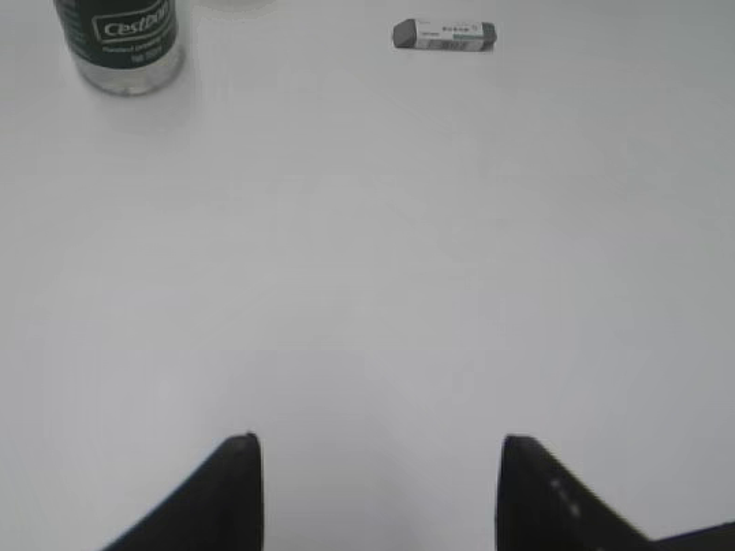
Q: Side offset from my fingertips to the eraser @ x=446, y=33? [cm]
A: 4.6 centimetres right
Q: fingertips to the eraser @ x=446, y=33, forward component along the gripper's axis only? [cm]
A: 35.6 centimetres
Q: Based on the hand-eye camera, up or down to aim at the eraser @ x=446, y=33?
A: up
